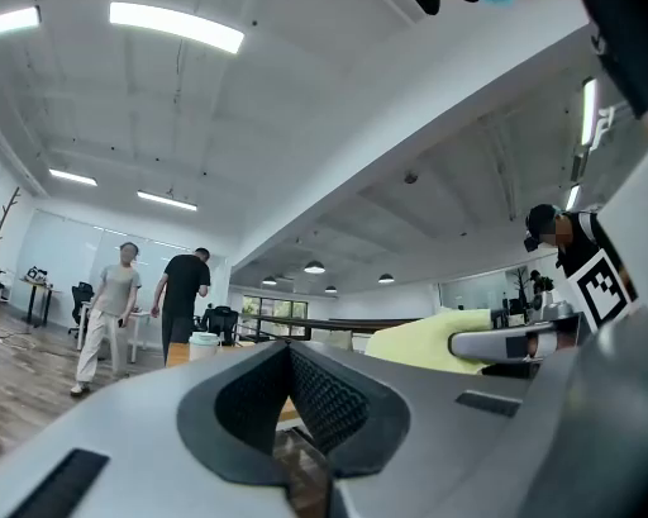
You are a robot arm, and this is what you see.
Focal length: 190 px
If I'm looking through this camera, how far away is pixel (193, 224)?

About 157.3 in.

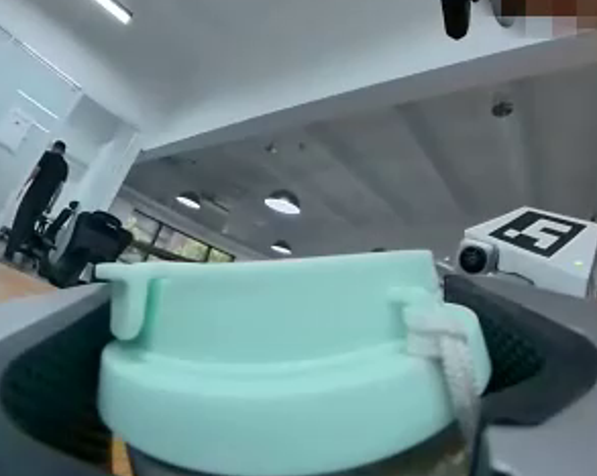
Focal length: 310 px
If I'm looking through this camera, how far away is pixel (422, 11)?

About 59.4 in.

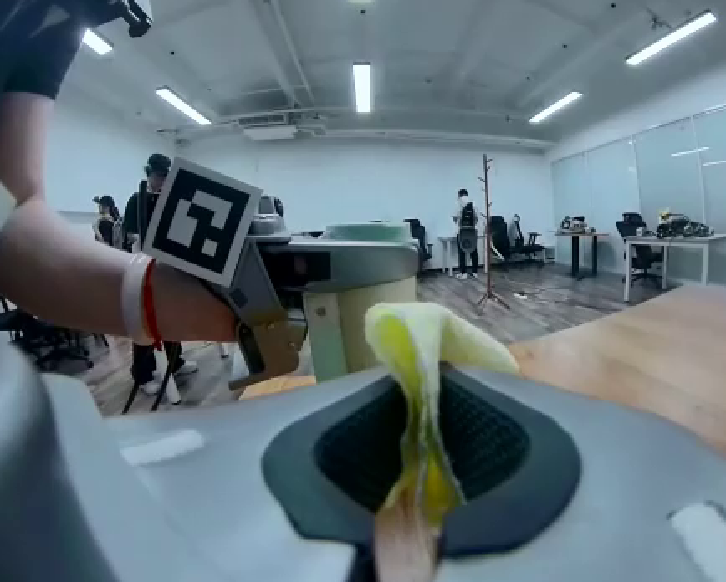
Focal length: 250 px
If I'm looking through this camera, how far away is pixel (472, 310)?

About 107.0 in.

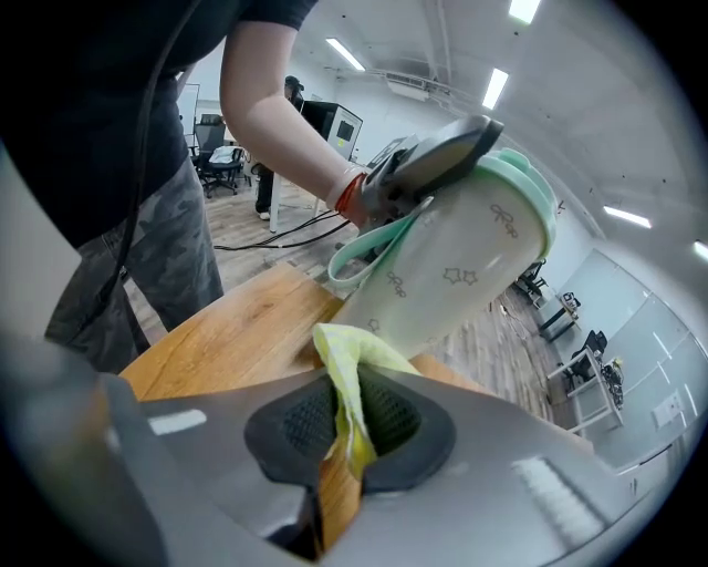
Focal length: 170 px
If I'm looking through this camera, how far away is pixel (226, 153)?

About 77.0 in.

